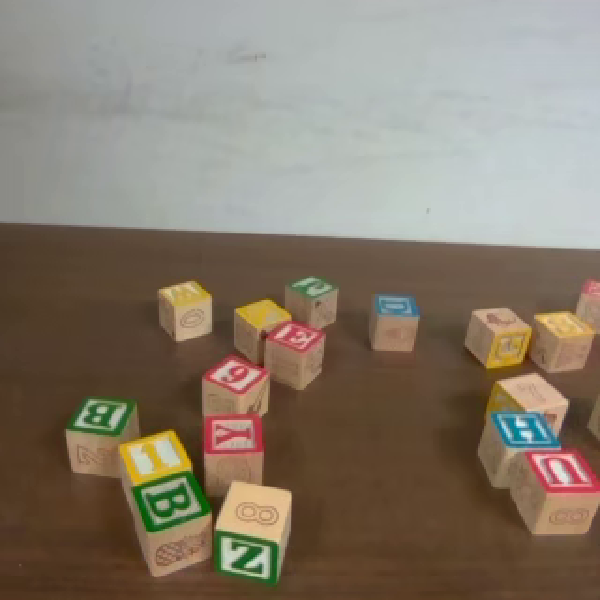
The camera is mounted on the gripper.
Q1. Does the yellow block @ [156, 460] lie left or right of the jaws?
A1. left

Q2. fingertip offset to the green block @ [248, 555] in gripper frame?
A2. left by 0.8 cm, then down by 14.3 cm, then forward by 12.5 cm

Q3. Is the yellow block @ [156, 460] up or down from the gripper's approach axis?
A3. down

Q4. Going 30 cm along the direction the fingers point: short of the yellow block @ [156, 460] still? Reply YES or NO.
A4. NO

